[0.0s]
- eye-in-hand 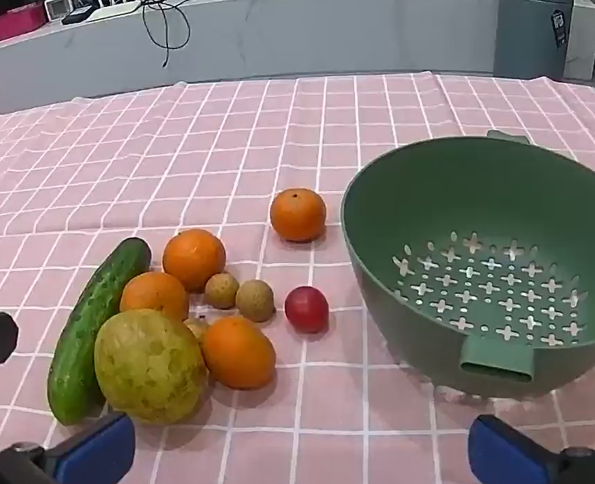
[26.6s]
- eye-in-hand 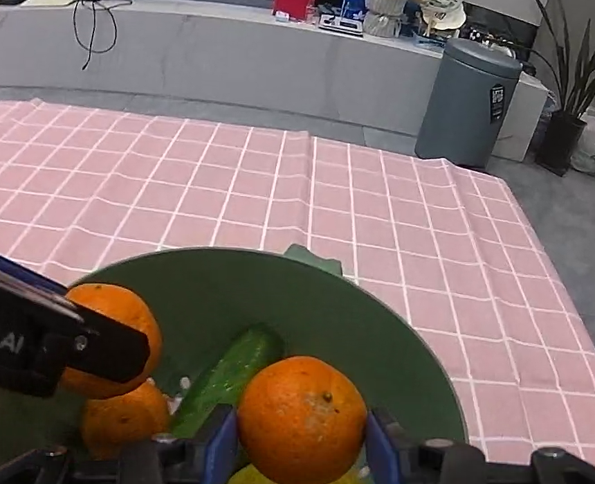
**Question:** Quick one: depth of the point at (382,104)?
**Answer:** 1693 mm

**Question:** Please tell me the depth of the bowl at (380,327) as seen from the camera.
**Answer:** 249 mm

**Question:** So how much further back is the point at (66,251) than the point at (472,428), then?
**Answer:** 73 mm

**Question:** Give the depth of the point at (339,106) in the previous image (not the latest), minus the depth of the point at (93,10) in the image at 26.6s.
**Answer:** -924 mm

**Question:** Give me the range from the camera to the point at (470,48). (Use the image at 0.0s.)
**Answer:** 1679 mm

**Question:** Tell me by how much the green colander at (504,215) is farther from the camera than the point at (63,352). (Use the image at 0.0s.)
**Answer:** 76 mm

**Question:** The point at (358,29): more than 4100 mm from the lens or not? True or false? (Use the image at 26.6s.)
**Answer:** false

